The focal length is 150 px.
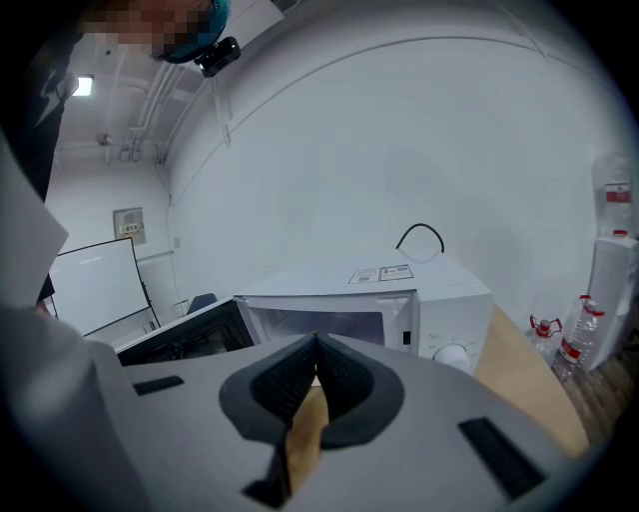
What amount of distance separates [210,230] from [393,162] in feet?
4.81

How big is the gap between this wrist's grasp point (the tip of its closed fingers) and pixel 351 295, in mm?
90

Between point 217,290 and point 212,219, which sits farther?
point 217,290

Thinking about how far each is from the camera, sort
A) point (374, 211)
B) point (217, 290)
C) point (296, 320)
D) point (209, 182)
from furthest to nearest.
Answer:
point (217, 290) → point (209, 182) → point (374, 211) → point (296, 320)

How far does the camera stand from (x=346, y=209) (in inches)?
26.55

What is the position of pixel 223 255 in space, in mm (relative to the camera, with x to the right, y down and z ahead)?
(-822, -7, 1161)

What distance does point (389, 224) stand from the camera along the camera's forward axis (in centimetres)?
61.1

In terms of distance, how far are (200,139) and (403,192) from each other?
6.203 feet

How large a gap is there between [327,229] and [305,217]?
142mm

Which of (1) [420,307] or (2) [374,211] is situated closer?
(1) [420,307]

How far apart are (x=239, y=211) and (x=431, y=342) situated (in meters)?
1.17

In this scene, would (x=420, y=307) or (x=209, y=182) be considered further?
(x=209, y=182)

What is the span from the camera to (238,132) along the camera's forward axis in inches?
33.35

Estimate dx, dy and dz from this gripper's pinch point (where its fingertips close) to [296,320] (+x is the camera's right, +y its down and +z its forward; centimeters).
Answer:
(-6.6, 14.7, 33.9)

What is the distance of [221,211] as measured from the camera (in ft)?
3.49

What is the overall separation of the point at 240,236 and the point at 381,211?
94.1 cm

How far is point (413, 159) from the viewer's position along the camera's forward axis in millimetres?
506

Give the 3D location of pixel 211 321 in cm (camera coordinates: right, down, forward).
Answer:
(-20.2, 12.2, 23.3)

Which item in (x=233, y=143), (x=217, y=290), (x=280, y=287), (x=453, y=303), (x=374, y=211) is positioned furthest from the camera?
(x=217, y=290)

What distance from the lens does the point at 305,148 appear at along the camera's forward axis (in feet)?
2.25

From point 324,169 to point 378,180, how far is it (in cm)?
26.3

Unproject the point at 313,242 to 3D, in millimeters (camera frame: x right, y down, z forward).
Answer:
(-33, -72, 783)

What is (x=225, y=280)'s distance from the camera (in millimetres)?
1228

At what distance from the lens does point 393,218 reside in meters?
0.60

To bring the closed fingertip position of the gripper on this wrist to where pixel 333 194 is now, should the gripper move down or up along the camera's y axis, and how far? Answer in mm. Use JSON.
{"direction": "up", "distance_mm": 347}

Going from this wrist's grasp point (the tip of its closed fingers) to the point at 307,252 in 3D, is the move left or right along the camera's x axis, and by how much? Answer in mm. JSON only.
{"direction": "left", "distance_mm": 60}

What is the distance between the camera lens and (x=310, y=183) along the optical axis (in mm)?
719
